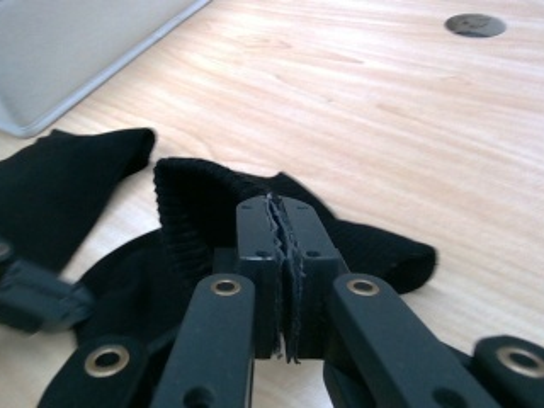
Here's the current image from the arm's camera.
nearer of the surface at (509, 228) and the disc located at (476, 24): surface at (509, 228)
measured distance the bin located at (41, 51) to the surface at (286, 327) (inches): 11.6
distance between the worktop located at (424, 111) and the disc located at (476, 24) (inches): 5.9
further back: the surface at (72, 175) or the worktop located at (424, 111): worktop located at (424, 111)
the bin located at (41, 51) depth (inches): 10.5
